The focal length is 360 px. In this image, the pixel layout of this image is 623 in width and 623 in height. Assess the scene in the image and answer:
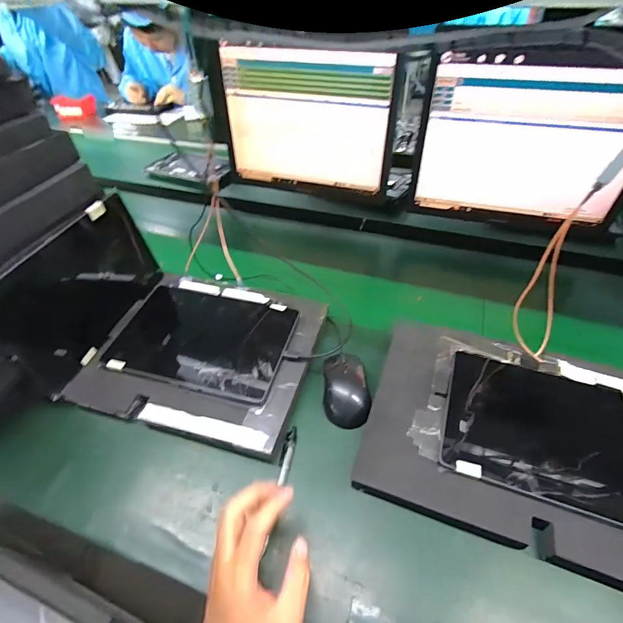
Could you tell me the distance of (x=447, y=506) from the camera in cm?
39.3

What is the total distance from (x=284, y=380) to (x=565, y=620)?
37.0cm

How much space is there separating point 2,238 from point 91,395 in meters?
0.22

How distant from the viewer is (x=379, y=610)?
0.35m

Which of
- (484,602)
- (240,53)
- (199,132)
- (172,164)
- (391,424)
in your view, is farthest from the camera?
(199,132)

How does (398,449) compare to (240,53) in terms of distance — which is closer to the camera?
(398,449)

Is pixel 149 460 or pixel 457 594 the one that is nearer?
pixel 457 594

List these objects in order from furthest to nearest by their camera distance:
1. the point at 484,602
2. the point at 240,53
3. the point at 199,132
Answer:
the point at 199,132 → the point at 240,53 → the point at 484,602

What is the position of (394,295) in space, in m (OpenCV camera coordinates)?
(0.192, -0.037, 0.844)

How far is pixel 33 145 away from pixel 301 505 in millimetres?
533

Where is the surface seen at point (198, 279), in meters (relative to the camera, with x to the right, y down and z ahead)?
(-0.198, -0.055, 0.641)

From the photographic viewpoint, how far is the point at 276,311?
573mm

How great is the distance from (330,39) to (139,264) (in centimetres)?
48.3

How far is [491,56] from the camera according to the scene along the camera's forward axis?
0.54 m

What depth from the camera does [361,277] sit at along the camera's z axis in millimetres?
859

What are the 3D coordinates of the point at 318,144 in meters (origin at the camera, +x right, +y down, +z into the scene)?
(0.016, -0.348, 0.758)

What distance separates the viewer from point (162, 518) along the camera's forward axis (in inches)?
16.07

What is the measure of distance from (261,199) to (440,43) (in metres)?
0.82

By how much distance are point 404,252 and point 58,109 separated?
1.47 m

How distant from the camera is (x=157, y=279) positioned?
649mm

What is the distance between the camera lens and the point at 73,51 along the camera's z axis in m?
1.56

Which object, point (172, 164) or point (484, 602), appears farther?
point (172, 164)

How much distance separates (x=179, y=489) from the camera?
0.43 m
